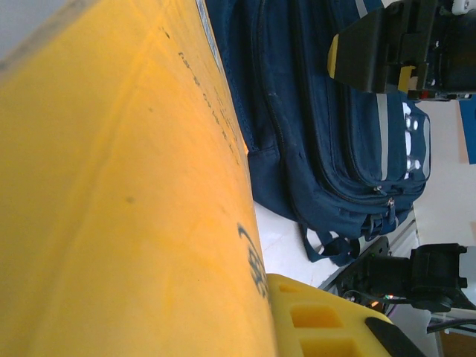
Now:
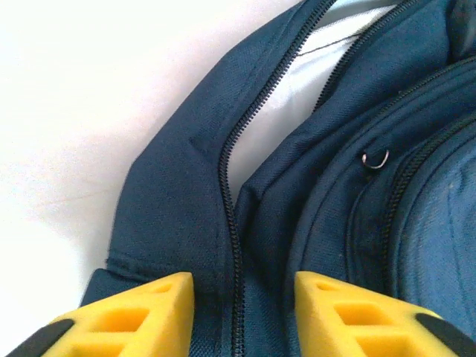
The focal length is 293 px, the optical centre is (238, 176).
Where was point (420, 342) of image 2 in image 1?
on the gripper
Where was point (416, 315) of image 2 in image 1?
on the gripper
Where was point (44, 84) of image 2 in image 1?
out of view
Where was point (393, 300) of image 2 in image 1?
on the gripper
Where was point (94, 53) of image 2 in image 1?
out of view
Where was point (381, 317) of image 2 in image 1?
on the gripper
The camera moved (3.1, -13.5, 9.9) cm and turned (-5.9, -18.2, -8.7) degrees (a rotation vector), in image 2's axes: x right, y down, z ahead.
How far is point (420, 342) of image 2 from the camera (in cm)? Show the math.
Match in image 1: it moves with the camera, so can't triangulate
Depth by eye ≈ 5.4 cm
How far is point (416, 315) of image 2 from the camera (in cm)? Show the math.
Match in image 1: it moves with the camera, so can't triangulate
Depth by eye ≈ 6.2 cm
